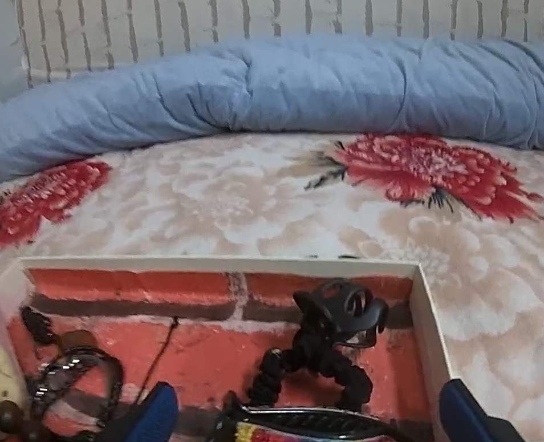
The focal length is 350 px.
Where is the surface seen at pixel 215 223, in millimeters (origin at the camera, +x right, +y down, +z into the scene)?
(-53, 2, 325)

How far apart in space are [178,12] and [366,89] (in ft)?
2.10

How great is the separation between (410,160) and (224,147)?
0.870ft

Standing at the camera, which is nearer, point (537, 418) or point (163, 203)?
point (537, 418)

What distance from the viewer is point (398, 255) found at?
0.850 ft

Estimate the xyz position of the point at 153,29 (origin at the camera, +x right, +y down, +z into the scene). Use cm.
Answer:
(-33.9, -55.2, 85.0)

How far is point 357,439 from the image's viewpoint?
4.02 inches

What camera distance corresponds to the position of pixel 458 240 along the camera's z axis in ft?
0.86

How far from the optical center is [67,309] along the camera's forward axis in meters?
0.24

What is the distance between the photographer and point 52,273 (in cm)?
25.5

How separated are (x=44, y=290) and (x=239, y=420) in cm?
24.3

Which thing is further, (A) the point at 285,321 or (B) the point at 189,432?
(A) the point at 285,321

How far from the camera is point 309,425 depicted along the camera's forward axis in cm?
10.9

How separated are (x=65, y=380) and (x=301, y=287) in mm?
171

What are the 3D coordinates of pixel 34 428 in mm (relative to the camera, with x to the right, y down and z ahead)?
(-130, 99, 129)

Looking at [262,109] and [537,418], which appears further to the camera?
[262,109]

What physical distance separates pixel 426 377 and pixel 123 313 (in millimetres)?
207

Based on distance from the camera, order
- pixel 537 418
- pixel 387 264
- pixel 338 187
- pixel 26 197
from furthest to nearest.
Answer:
pixel 26 197 → pixel 338 187 → pixel 387 264 → pixel 537 418

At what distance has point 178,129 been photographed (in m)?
0.56

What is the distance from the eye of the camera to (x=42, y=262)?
0.25 metres

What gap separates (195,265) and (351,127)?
0.38 m

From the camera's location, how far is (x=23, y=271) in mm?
256

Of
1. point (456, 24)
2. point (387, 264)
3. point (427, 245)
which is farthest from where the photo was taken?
point (456, 24)
